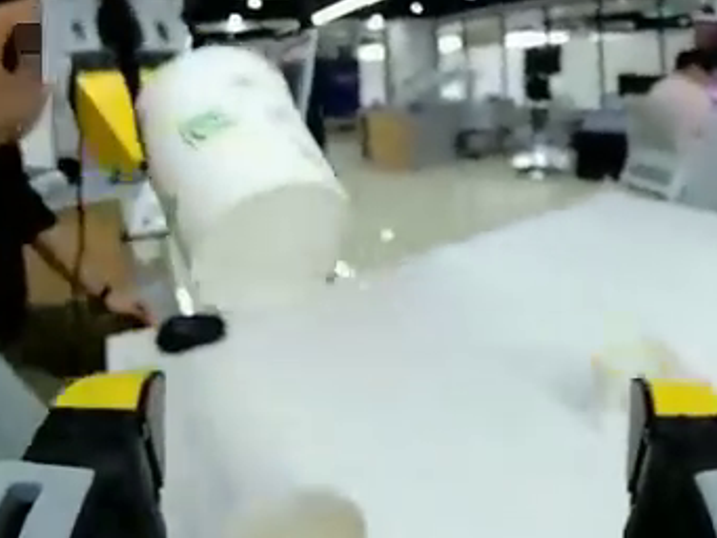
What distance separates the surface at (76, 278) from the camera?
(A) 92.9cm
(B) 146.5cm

A

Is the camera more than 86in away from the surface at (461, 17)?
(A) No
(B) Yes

B

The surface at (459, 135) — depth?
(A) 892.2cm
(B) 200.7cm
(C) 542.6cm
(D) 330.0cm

C

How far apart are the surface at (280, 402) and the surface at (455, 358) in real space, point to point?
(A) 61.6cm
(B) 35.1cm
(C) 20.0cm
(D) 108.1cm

C

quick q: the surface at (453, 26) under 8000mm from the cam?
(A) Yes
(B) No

A

